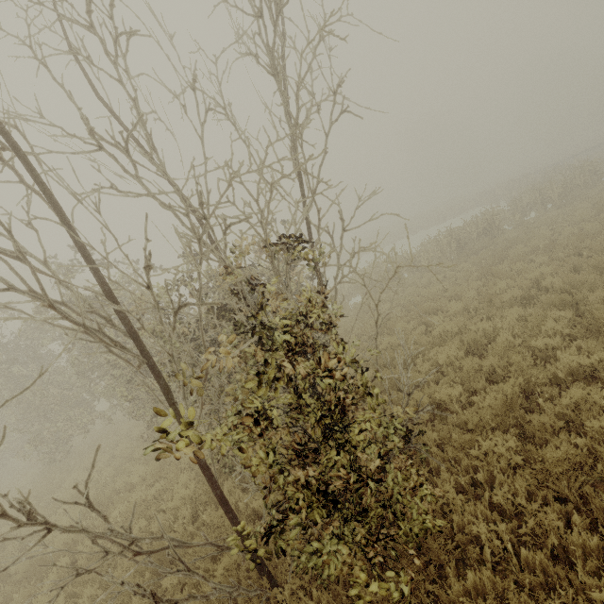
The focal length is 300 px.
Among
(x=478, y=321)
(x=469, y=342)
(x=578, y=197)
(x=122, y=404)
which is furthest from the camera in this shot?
(x=578, y=197)

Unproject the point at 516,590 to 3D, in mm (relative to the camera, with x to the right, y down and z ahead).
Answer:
(2106, 2829, 2963)

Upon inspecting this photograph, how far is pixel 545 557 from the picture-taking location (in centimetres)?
325

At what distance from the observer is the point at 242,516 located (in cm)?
543

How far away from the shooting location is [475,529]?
3.64m

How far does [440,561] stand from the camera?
376 cm

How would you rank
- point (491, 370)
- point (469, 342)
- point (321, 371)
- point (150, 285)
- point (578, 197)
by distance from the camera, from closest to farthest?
point (321, 371), point (150, 285), point (491, 370), point (469, 342), point (578, 197)

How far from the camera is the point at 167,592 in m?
4.70

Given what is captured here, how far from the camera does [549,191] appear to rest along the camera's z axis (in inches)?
681

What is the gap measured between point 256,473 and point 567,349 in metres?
6.52

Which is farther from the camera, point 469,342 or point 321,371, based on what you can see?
point 469,342

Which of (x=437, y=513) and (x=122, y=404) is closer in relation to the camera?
(x=437, y=513)

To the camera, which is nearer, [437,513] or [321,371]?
[321,371]

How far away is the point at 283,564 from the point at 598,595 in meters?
3.52

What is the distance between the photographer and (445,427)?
5.17 metres

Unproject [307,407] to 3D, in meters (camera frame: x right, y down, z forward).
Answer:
(0.05, 0.98, 2.82)

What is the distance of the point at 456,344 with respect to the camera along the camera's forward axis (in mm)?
7543

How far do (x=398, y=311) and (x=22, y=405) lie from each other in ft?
49.8

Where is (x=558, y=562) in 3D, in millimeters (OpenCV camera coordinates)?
(2815, 2867, 3318)

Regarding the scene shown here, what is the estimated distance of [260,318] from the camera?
251 centimetres
